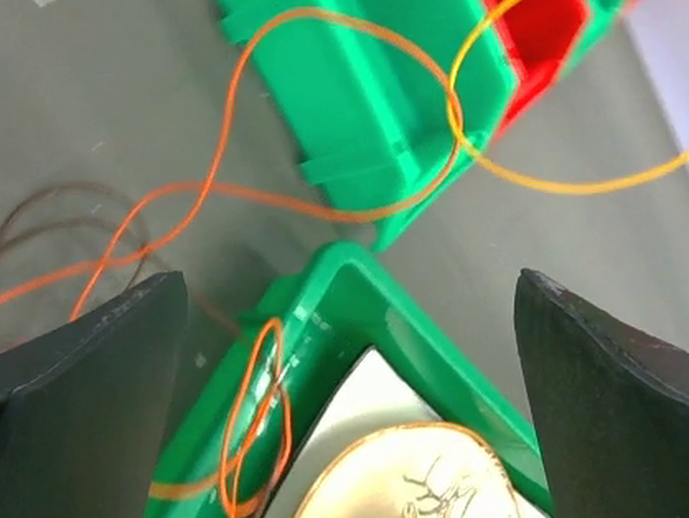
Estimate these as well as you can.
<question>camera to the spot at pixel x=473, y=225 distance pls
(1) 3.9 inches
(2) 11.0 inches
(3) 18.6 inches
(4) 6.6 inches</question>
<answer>3</answer>
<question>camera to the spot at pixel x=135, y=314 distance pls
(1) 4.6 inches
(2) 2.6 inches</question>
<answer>1</answer>
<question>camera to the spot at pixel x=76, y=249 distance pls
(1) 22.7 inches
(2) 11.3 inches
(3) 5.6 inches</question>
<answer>2</answer>
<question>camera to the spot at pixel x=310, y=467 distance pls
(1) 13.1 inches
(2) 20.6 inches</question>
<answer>1</answer>
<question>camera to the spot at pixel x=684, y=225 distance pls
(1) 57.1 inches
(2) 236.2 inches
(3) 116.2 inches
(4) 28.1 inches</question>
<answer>4</answer>
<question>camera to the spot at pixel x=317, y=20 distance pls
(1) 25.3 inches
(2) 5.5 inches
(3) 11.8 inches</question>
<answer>3</answer>
